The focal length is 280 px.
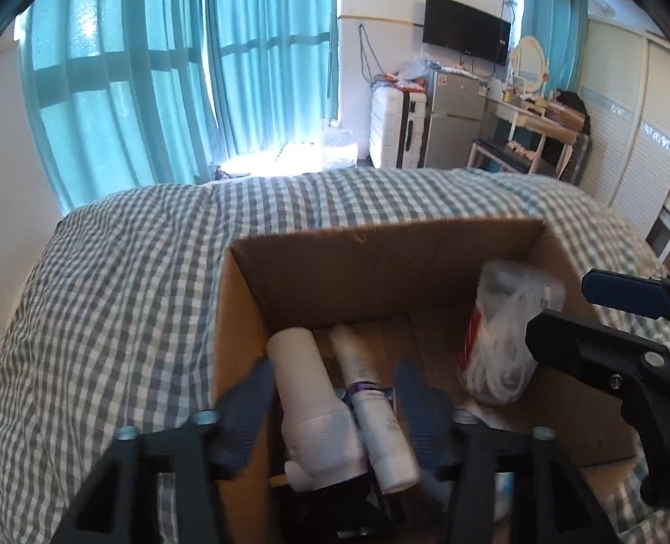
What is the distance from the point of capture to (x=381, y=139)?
1637 millimetres

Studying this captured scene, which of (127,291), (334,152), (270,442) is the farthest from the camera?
(334,152)

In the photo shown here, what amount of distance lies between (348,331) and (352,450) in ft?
0.36

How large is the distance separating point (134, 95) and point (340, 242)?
1203 mm

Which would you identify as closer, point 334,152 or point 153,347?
point 153,347

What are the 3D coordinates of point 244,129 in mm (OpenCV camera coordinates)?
(-684, -1099, 1876)

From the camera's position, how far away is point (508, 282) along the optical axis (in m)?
0.14

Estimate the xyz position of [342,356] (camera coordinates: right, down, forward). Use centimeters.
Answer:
(0.5, 6.3, 20.4)

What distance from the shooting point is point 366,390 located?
0.552 ft

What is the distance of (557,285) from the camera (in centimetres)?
13.9

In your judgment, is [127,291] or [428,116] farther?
[428,116]

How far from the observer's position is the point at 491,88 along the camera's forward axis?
5.125 feet

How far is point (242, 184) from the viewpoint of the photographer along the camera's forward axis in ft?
1.28

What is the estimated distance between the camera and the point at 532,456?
4.9 cm

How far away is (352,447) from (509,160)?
1.60 m

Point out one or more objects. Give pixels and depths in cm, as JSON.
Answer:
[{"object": "open cardboard box", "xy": [381, 235], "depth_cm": 15.5}, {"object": "white bottle", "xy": [312, 409], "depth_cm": 13.3}, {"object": "white toothpaste tube", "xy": [376, 418], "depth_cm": 14.3}]

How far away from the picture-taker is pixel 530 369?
0.14 meters

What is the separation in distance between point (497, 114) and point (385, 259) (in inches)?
86.19
